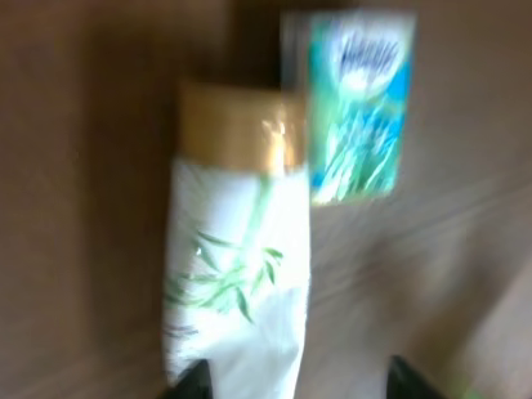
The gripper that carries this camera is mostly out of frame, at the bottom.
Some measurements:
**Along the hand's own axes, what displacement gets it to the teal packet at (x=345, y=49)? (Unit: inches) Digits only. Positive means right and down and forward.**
0.6, -2.6, 3.7

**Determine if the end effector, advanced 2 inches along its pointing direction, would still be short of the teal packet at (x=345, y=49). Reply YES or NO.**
YES

